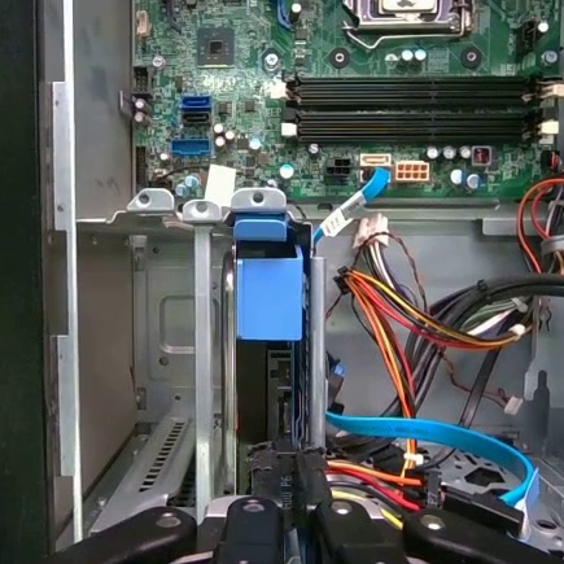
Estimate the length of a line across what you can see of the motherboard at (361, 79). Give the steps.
Actual size ≈ 24.0 cm
Opposite edges: (132, 79), (560, 79)
Size in pixels = 560 - 132 = 428 px
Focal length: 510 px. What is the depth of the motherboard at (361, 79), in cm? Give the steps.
Distance = focal length · actual size / size in pixels = 510 · 24.0 / 428 = 28.6 cm
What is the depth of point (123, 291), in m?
0.299
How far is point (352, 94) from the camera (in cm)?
29.2
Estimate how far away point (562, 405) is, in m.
0.260
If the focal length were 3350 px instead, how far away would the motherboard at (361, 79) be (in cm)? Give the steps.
Distance = focal length · actual size / size in pixels = 3350 · 24.0 / 428 = 187.9 cm
